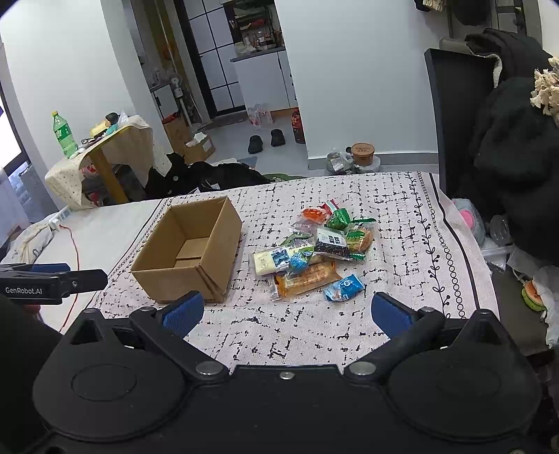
Which of pixel [286, 79] or the blue packet at [344, 286] is the shorter distance from the camera?
the blue packet at [344, 286]
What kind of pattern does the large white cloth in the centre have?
Small dark printed motifs
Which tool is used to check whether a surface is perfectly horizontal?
A spirit level
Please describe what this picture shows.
A robot's or hand-held device's black gripper faces a cloth-covered surface bearing an open cardboard box and a cluster of packaged items, with a cluttered room and a doorway beyond.
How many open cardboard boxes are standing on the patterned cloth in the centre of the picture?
There is one open cardboard box on the cloth.
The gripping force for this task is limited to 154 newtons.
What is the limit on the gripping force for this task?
154 newtons
